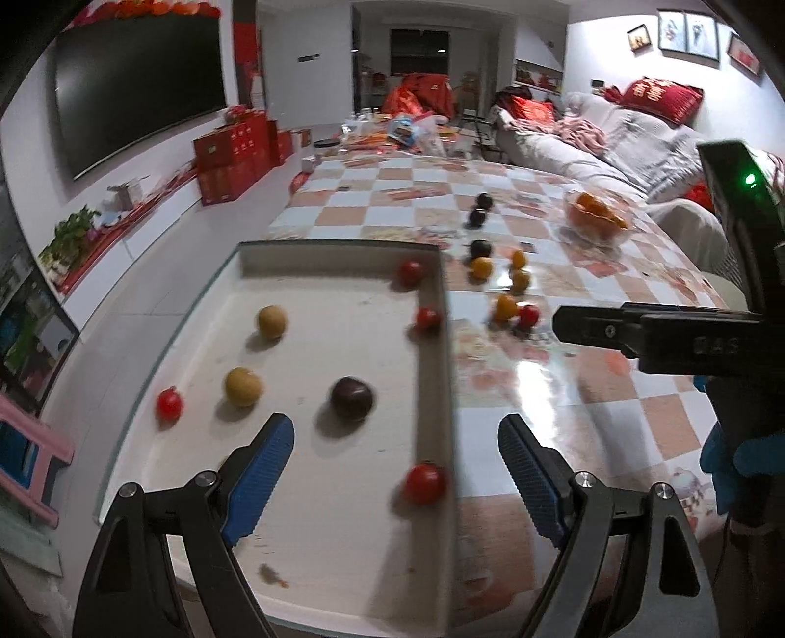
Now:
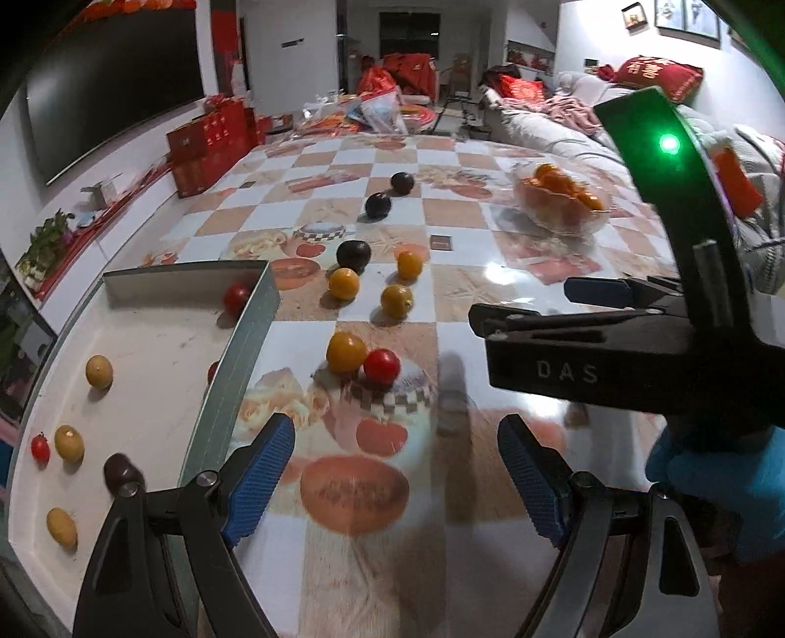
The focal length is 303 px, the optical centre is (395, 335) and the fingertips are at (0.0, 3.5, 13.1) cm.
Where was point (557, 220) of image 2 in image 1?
[597, 235]
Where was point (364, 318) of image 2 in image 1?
[501, 291]
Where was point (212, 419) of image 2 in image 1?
[450, 346]
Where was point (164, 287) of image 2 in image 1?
[314, 260]
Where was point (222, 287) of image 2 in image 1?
[389, 262]
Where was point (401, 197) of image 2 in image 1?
[485, 212]
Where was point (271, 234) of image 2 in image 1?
[397, 230]
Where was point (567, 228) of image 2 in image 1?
[603, 241]
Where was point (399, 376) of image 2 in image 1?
[536, 323]
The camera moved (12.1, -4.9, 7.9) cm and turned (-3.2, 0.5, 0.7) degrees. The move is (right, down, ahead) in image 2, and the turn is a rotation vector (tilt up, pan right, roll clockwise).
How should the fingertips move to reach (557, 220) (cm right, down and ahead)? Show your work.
Match in image 1: (597, 235)
Lens distortion: too large to triangulate
Estimated depth ~ 26.0 cm
Right of the camera ~ 16.5 cm
Down from the camera ~ -11.8 cm
Offset = (right, down, depth) - fingertips = (16.5, -11.8, 26.0) - (0.0, 3.5, 13.1) = (16.5, -15.3, 12.9) cm
Is that point where the fingertips would close? no
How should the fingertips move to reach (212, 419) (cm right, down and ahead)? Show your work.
Match in image 1: (450, 346)
Lens distortion: too large to triangulate
Estimated depth ~ 12.3 cm
Right of the camera ~ -8.8 cm
Down from the camera ~ 4.1 cm
Offset = (right, down, depth) - fingertips = (-8.8, 4.1, 12.3) - (0.0, 3.5, 13.1) = (-8.8, 0.6, -0.8) cm
Is that point where the fingertips would close? no
